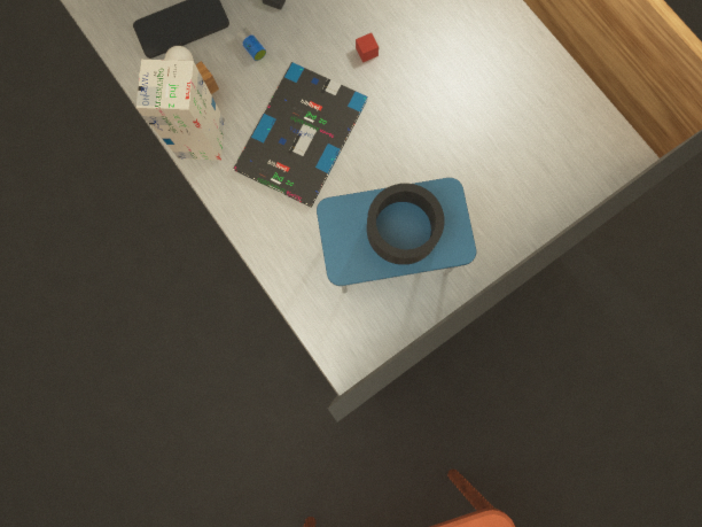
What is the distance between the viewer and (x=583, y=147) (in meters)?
0.964

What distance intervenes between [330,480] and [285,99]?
974mm

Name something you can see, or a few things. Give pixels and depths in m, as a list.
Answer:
- cube (367, 47): 0.967 m
- phone (180, 24): 1.000 m

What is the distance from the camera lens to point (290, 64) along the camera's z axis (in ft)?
3.217

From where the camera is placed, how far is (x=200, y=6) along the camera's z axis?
1.006 metres

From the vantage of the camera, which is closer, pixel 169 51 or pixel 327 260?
pixel 327 260

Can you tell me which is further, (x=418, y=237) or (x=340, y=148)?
(x=340, y=148)

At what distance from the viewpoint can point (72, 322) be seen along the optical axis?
1.562 metres

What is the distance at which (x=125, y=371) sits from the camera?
1538 millimetres

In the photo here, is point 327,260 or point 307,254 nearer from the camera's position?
point 327,260

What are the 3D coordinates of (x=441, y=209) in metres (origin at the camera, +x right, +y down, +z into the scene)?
(0.114, -0.069, 0.742)

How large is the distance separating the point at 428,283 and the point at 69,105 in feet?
4.220

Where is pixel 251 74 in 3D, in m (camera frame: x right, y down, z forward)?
(-0.168, -0.321, 0.992)

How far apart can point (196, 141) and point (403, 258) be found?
0.381 m

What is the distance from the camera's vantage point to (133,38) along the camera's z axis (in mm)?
1005

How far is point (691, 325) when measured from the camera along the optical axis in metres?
1.547

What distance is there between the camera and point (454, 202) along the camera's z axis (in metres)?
0.793

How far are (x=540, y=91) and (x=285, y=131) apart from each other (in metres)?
0.434
